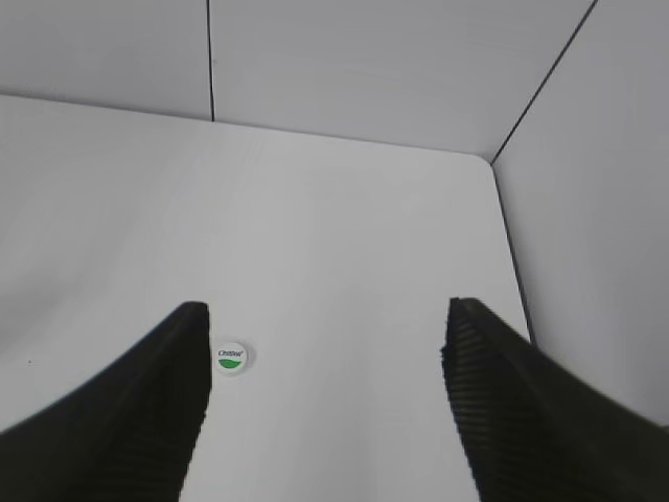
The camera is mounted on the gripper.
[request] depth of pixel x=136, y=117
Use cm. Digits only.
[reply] 65.4
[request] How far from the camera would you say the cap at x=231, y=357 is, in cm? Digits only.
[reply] 49.6
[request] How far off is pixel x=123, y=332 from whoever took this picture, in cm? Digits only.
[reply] 50.3
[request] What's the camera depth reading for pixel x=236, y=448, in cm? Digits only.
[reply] 46.1
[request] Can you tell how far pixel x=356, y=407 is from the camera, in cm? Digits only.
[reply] 49.6
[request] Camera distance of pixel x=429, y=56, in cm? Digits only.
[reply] 60.3
